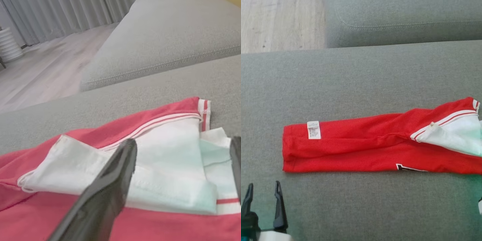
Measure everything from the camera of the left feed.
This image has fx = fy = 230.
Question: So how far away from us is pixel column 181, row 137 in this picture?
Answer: 7.4 in

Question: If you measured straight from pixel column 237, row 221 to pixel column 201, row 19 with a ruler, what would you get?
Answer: 26.8 in

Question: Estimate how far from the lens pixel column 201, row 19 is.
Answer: 26.6 in

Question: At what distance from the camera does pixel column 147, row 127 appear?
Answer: 8.6 in

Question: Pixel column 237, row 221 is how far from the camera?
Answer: 5.1 in

